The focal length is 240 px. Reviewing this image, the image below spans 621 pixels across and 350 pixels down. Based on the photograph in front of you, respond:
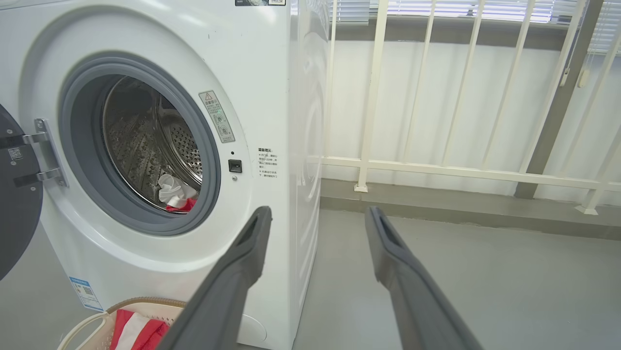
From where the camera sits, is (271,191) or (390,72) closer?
(271,191)

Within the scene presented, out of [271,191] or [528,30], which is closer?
[271,191]

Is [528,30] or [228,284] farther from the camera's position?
[528,30]

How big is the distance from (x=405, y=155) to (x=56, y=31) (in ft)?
4.17

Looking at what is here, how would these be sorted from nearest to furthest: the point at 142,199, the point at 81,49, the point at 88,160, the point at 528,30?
the point at 81,49 → the point at 88,160 → the point at 142,199 → the point at 528,30

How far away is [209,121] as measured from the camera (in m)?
0.37

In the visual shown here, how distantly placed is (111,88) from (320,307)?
72.7 centimetres

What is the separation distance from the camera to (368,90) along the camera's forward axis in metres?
1.19

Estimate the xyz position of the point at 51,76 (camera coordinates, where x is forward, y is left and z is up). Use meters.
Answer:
(0.388, 0.449, 0.201)

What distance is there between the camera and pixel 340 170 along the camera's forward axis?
1392 mm

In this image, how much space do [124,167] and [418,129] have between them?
1231 mm

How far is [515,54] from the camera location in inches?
37.64

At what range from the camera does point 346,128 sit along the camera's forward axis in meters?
1.27

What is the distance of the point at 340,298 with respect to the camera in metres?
0.73

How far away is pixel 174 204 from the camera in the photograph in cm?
53.2

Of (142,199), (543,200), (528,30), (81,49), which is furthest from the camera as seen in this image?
(543,200)

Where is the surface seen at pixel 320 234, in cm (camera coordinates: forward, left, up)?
(104.0, -4.5, -18.3)

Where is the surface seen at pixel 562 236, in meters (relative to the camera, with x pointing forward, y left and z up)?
(1.067, -1.191, -0.209)

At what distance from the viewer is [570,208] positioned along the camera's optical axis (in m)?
1.19

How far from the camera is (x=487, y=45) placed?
103.2 cm

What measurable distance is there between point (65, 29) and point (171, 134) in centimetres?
45.7

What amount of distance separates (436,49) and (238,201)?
3.896 feet

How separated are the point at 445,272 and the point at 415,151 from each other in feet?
2.15
